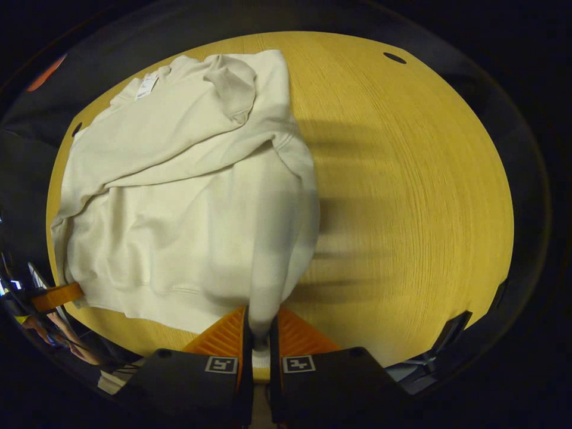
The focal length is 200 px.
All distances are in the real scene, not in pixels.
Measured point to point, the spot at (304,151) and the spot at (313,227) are 8.1 cm apart.
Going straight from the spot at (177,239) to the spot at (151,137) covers 15.7 cm.
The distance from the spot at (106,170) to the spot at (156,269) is 17.5 cm.
